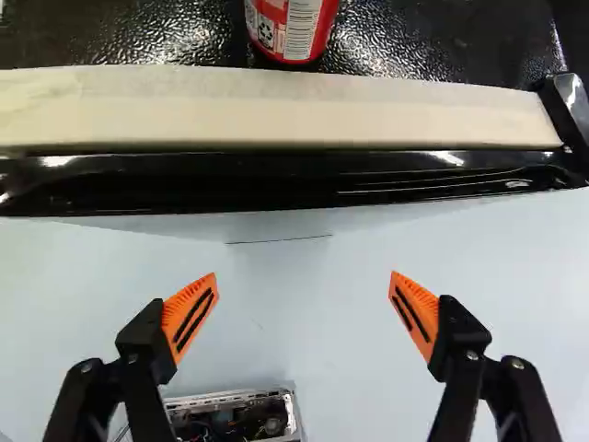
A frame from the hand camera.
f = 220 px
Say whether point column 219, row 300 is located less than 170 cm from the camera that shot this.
yes
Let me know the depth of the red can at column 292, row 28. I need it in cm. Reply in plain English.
The red can at column 292, row 28 is at a depth of 12.6 cm.
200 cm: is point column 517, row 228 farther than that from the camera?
no
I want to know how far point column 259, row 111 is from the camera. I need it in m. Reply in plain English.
In camera coordinates, point column 259, row 111 has a depth of 0.142 m.
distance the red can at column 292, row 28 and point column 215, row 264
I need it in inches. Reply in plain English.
Going straight from the red can at column 292, row 28 to point column 215, row 264 covers 34.4 in.
